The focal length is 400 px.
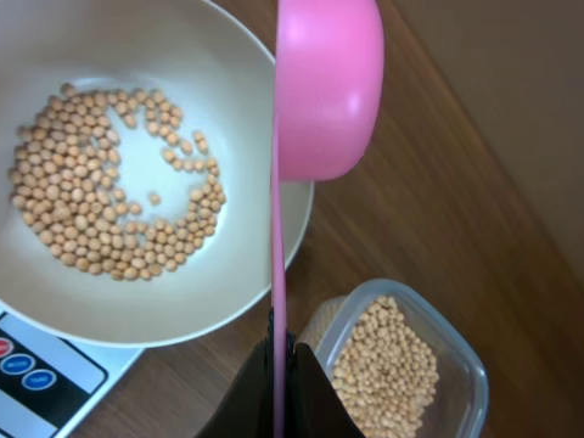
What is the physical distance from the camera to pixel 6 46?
162 mm

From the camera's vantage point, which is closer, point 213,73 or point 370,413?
point 213,73

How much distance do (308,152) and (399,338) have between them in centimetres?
24.5

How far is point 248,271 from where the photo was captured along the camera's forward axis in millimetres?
212

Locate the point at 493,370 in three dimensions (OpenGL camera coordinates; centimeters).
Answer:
(22.4, -16.9, -44.2)

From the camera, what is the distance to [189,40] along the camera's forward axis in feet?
0.67

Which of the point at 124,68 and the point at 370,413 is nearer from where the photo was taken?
the point at 124,68

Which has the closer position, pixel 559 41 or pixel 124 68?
pixel 124 68

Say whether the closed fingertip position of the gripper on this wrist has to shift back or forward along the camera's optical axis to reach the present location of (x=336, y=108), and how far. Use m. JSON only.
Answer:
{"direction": "forward", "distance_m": 0.017}

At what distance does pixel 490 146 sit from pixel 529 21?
15.3 cm

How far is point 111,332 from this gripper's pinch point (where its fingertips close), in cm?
10.5

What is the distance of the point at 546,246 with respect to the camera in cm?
51.7

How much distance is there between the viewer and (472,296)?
17.09 inches

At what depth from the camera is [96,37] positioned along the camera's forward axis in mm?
192

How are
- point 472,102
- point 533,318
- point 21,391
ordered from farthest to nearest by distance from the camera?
point 533,318 → point 472,102 → point 21,391

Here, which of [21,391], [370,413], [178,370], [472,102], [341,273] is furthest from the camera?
[472,102]

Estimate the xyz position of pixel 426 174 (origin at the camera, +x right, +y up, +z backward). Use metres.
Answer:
(0.140, 0.046, -0.415)

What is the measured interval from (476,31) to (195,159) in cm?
31.7

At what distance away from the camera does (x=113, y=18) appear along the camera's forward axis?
0.19 metres

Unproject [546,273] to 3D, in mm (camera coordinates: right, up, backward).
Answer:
(328, -70, -512)

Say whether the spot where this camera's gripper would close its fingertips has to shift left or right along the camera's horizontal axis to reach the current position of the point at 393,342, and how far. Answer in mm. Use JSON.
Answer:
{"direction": "right", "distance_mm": 84}

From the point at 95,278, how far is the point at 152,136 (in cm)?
8.8

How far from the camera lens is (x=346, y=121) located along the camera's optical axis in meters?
0.11

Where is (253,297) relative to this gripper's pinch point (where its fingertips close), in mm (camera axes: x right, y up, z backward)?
(-16, -4, -98)

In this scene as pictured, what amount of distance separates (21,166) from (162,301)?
9.9cm

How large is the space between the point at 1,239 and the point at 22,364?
0.262 feet

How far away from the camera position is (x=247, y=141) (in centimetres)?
23.6
